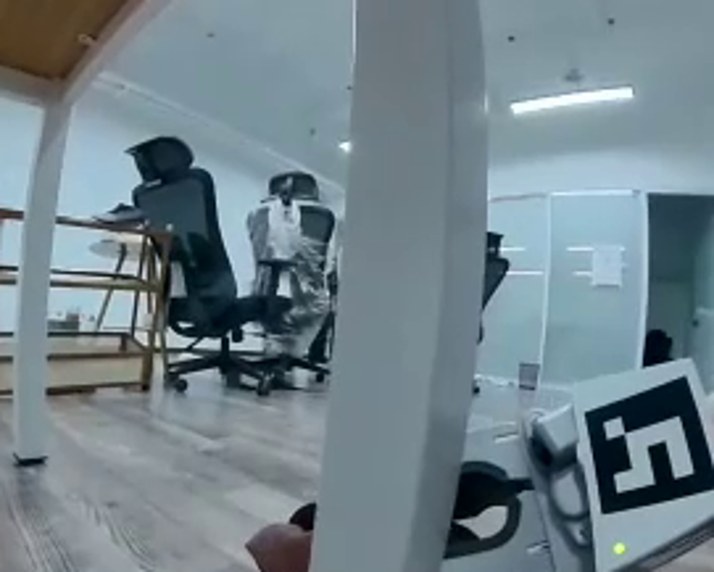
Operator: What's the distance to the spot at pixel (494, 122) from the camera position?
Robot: 529 cm
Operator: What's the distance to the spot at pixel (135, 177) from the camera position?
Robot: 392 cm
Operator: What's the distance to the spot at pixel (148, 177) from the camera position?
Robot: 153 cm
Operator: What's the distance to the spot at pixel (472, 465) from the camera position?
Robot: 22 cm
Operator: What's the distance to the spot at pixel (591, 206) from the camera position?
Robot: 456 cm
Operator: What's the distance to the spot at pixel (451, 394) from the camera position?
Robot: 18 cm
